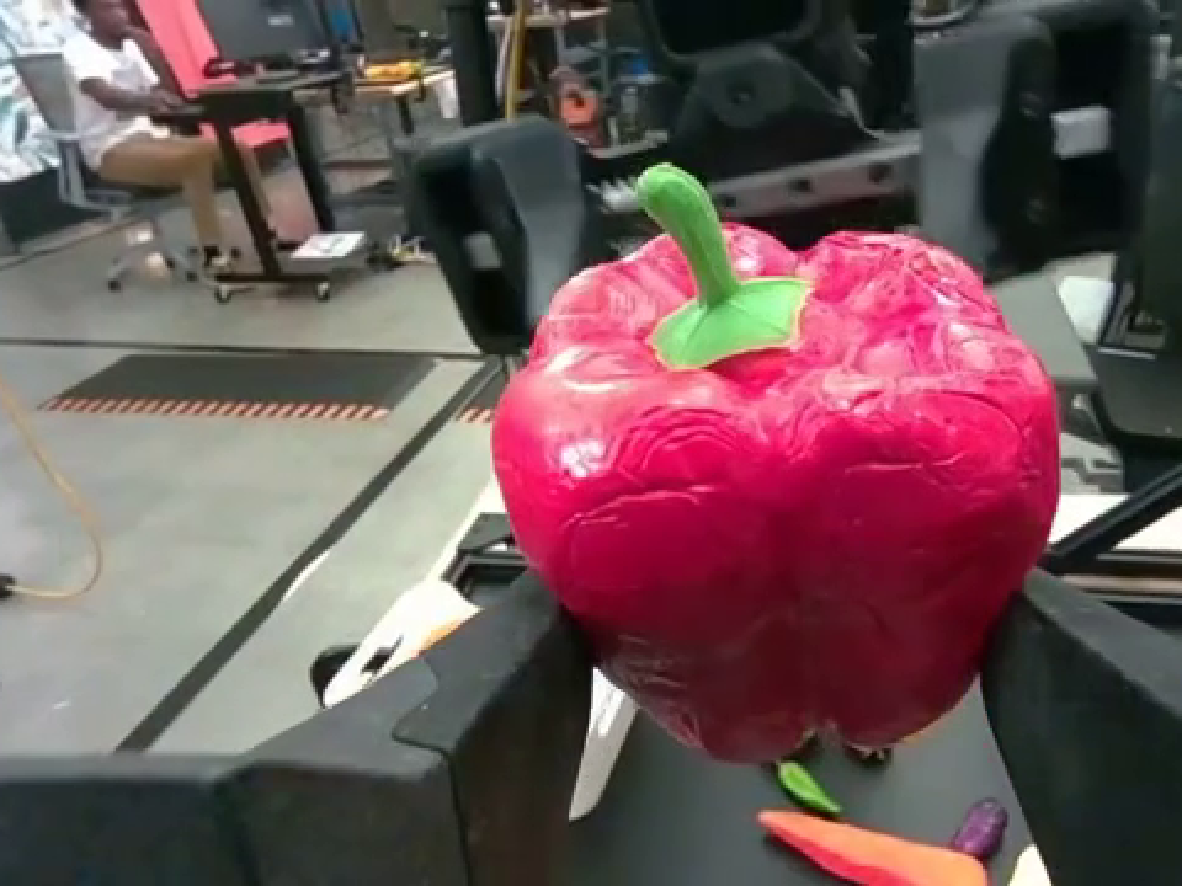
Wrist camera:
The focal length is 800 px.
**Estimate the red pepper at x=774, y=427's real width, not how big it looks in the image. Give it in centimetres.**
about 6.3 cm

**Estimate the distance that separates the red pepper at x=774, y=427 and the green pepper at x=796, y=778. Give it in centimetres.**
about 52.2 cm

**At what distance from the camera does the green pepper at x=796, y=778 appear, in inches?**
about 21.6 in

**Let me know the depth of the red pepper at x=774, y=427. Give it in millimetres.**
about 83 mm

